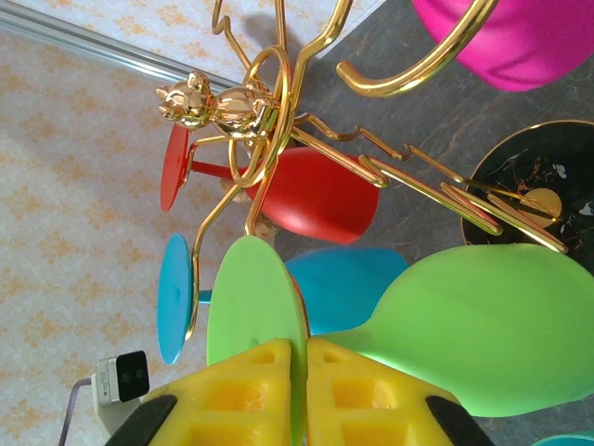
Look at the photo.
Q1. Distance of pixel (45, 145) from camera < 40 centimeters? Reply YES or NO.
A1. NO

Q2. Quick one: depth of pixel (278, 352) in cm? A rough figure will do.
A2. 8 centimeters

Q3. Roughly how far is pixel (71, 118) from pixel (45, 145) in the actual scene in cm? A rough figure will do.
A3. 7 centimeters

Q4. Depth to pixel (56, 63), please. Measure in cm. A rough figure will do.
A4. 69 centimeters

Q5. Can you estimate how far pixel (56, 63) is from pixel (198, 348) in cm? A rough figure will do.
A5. 62 centimeters

